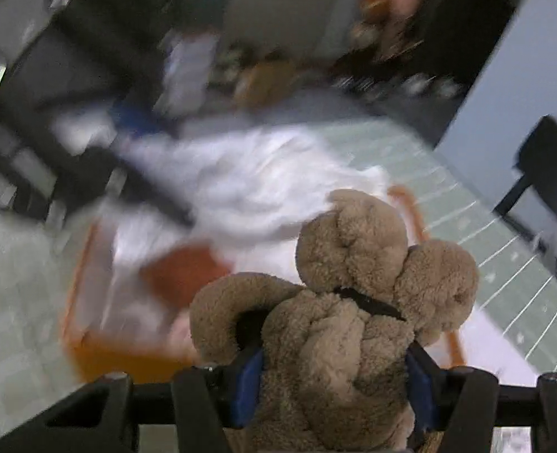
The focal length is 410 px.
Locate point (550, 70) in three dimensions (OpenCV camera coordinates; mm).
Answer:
(1184, -728, 1486)

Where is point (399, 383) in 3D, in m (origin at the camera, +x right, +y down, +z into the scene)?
(0.036, 0.047, 0.115)

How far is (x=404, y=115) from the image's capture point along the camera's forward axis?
2571 mm

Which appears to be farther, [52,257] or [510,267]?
[510,267]

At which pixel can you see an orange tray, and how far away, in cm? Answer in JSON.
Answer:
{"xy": [120, 353], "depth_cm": 24.1}

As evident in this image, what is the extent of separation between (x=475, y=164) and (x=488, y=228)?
5.003 feet

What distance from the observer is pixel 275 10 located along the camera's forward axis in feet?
7.49

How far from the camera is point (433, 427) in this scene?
0.08m

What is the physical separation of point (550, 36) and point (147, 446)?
2018 millimetres

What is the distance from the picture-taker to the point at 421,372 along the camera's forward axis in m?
0.10

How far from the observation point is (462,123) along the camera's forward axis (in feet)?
6.43

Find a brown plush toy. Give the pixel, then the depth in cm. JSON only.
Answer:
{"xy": [342, 320], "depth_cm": 12.8}

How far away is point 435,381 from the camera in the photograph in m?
0.09

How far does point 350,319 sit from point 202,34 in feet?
6.23

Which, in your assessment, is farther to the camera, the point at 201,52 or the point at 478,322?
the point at 201,52

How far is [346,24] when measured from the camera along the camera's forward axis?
2.64m

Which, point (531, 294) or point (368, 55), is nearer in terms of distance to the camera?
point (531, 294)

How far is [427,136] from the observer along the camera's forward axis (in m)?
2.46

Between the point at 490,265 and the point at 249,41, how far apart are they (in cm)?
220.3
